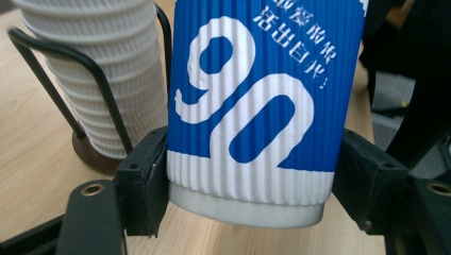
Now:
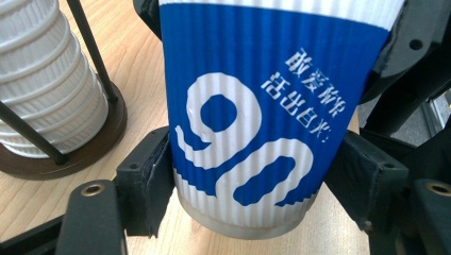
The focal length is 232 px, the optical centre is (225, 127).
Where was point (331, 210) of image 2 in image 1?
[351, 224]
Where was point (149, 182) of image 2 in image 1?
on the gripper
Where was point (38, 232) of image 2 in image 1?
on the gripper
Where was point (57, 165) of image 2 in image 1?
hidden
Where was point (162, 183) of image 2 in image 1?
on the gripper
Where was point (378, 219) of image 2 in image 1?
on the gripper
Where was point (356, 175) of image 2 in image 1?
on the gripper
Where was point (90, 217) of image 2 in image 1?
on the gripper
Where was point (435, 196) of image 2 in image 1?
on the gripper
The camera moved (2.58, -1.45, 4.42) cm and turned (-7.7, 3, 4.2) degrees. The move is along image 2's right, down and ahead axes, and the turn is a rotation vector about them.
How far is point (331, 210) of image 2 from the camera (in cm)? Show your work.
Same point in image 1: (351, 224)
Lens distortion: small
Without the rotation = (351, 224) rotated by (7.7, -3, -4.2) degrees = (336, 179)
Parallax in y = 179 - 210 = -31 px
Pixels from centre = 179 - 127 = 52 px
Depth = (focal length · move down - pixels from centre · move ahead) / parallax = (232 · (-1.45) - 52 · 4.42) / (-31) = (-336.4 - 229.84) / (-31) = -566.24 / (-31) = 18.3 cm
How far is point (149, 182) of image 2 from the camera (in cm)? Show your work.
Same point in image 1: it moves with the camera, so can't triangulate
Estimated depth ≈ 7.0 cm
